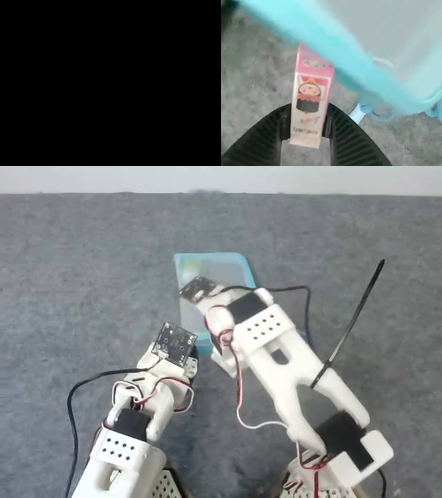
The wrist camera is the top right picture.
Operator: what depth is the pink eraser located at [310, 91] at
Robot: 11.1 cm
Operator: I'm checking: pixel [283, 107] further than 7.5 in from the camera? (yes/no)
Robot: no
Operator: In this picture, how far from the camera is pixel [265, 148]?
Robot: 9.4 cm
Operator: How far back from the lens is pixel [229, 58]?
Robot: 17.4 cm
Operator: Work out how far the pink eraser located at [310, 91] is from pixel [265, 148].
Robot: 3.4 cm
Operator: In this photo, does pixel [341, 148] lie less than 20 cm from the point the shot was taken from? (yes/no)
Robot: yes
